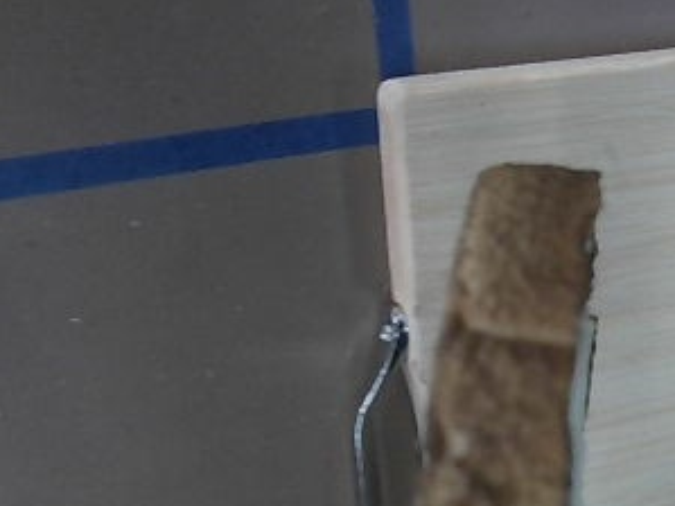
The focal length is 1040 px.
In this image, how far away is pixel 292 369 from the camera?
299 millimetres

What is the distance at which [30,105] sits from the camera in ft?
0.86

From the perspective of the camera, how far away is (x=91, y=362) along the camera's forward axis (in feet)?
0.93

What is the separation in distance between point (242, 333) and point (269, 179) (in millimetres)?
43

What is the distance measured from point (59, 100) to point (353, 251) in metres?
0.09

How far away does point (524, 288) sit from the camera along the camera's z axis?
11.7 centimetres

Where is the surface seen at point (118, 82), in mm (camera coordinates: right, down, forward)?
(-53, -41, 266)

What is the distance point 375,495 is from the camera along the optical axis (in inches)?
12.46

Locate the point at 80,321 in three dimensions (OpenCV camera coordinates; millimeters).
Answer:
(-66, 18, 280)

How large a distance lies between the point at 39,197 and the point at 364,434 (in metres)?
0.11

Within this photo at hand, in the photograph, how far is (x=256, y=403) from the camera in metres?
0.30

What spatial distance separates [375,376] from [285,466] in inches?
1.48

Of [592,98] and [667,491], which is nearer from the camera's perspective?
[592,98]

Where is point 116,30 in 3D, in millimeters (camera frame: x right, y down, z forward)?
(-52, -53, 263)

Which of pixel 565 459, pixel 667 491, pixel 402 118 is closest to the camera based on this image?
pixel 565 459

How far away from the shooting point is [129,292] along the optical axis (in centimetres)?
28.2

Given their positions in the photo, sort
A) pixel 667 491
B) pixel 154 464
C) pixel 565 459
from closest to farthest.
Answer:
pixel 565 459, pixel 154 464, pixel 667 491

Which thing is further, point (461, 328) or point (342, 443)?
point (342, 443)

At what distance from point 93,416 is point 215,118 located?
8.7cm

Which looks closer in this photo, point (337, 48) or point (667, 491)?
point (337, 48)

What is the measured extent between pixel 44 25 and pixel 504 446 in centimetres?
18.9

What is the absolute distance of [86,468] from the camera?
292 millimetres

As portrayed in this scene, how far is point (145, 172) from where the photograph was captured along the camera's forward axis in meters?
0.27
